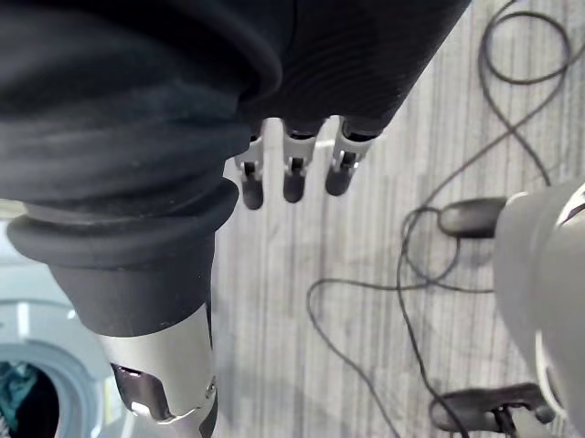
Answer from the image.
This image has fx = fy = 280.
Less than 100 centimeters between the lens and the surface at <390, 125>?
Yes
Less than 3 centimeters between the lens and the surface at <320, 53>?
No
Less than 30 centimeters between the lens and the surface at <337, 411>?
No
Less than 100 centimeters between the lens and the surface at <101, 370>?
Yes
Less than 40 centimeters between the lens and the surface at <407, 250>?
No
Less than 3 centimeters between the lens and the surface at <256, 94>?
No
